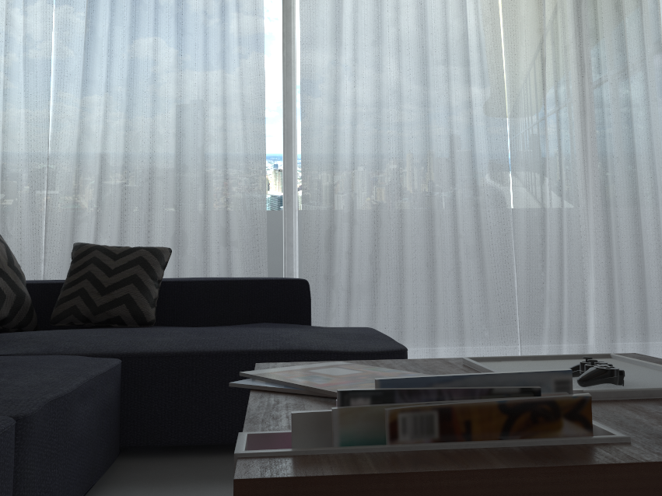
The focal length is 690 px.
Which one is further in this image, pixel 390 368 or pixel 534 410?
pixel 390 368

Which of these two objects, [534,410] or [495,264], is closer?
[534,410]

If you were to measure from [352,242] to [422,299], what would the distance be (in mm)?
465

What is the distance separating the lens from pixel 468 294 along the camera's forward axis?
3.62m

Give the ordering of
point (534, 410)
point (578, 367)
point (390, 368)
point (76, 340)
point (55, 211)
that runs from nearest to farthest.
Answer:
point (534, 410)
point (578, 367)
point (390, 368)
point (76, 340)
point (55, 211)

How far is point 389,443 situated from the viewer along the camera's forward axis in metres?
0.72

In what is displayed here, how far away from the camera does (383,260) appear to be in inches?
140

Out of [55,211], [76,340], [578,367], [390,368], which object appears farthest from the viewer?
[55,211]

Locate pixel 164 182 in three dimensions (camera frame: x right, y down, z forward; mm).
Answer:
(-869, -344, 3571)

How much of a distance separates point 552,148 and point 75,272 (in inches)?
97.7

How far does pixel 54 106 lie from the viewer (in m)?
3.49

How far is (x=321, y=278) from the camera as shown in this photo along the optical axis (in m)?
3.53

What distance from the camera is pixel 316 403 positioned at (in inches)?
38.2

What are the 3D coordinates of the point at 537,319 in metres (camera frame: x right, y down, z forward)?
(1.07, 0.37, 3.60)

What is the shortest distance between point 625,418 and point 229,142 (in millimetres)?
2932

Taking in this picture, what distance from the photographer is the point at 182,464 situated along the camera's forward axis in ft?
6.47

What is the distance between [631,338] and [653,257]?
17.7 inches

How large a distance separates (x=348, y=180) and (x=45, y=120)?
159 cm

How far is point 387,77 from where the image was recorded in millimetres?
3629

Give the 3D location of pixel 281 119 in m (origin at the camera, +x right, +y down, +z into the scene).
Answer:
(-0.27, -0.70, 3.70)

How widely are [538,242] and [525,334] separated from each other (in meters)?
0.48

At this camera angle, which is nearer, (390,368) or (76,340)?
(390,368)

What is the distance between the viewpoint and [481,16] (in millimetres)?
3681
